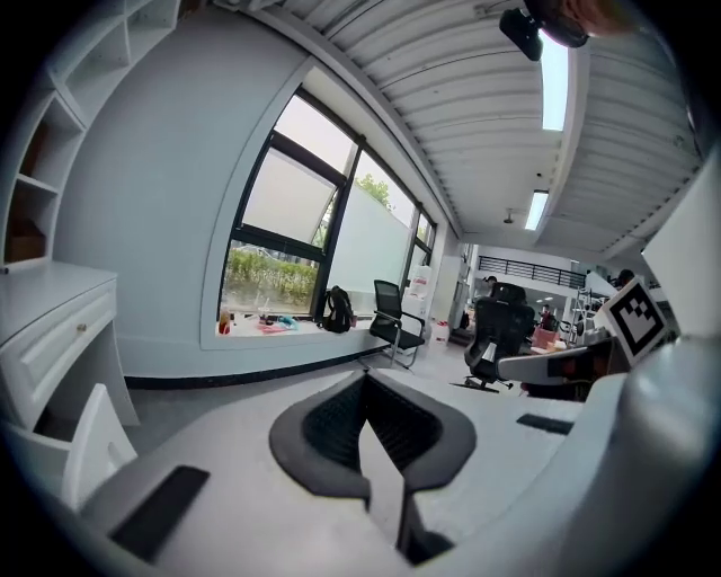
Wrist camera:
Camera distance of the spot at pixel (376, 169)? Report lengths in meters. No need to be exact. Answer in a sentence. Measured from the camera, the spot at pixel (376, 169) is 2.01 meters away.
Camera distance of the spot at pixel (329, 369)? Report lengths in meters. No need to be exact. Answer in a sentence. Measured from the camera, the spot at pixel (329, 369) is 1.57 meters away.
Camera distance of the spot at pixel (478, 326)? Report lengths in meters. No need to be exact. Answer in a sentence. Measured from the camera, the spot at pixel (478, 326) is 1.36 meters away.
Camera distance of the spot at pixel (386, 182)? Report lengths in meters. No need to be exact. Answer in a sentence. Measured from the camera, the spot at pixel (386, 182) is 2.21 meters away.
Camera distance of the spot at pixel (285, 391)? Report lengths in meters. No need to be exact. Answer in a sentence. Measured from the camera, the spot at pixel (285, 391) is 1.09 meters away.
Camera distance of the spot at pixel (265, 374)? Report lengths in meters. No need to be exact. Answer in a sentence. Measured from the camera, the spot at pixel (265, 374) is 1.13 meters away.
